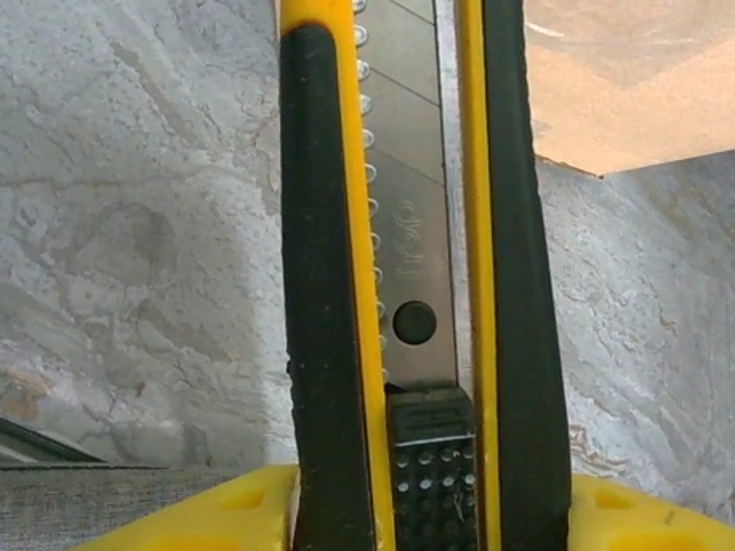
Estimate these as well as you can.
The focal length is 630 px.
- how far away is the yellow utility knife located at (409, 199) from the camera in this shot
(A) 0.046 m (B) 0.026 m (C) 0.081 m
- (C) 0.081 m
- 0.5 m — is the surface at (16, 68) closer than that to the camera?
(A) Yes (B) No
- (A) Yes
- Where along the depth axis is the surface at (473, 87), counting from the camera?
(A) 0.075 m (B) 0.158 m
- (A) 0.075 m
- Can you tell me whether the surface at (266, 527) or the surface at (5, 16) is closer to the camera?
(A) the surface at (266, 527) (B) the surface at (5, 16)
- (A) the surface at (266, 527)
- Tell me the distance between the camera and the surface at (530, 441).
(A) 0.040 m (B) 0.022 m (C) 0.075 m
- (C) 0.075 m
- camera to the surface at (189, 263) distance pls
(A) 0.501 m (B) 0.233 m (C) 0.108 m
- (B) 0.233 m
- What is the Euclidean distance between the surface at (530, 441) and the yellow utility knife located at (409, 199)?
(A) 0.034 m (B) 0.065 m
- (A) 0.034 m
